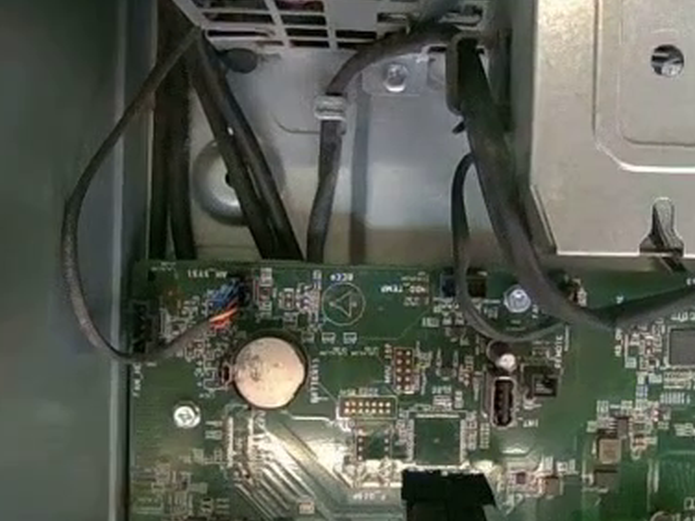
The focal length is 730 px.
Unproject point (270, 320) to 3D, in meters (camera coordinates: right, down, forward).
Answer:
(-0.022, 0.017, 0.216)

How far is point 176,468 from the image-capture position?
220 mm

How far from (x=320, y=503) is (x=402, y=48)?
13.3 cm

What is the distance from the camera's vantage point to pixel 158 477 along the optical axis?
0.220 metres

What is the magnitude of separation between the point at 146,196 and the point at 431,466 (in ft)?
0.387

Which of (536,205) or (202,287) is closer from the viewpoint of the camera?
(536,205)

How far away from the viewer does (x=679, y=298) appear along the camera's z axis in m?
0.204

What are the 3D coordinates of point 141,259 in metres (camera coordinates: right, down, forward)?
(-0.061, -0.001, 0.223)

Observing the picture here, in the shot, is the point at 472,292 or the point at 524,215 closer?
the point at 524,215

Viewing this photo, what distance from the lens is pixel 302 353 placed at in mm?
211

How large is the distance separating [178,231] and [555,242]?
5.21 inches

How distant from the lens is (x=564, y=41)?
12.7cm

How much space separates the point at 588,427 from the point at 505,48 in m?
0.125

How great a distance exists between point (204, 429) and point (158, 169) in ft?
0.260

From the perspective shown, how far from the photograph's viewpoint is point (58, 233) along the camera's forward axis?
0.554 feet

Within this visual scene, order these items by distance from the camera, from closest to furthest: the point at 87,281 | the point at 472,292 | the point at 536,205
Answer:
the point at 536,205 < the point at 87,281 < the point at 472,292

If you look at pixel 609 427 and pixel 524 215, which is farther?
pixel 609 427

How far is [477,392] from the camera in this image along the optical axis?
0.710ft

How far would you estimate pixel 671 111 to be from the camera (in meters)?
0.127

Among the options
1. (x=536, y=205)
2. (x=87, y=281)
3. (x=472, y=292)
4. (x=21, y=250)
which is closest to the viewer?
(x=536, y=205)

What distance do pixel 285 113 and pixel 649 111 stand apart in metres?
0.127

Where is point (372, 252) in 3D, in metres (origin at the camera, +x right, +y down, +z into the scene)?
(0.008, -0.003, 0.229)

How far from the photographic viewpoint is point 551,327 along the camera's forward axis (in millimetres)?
212
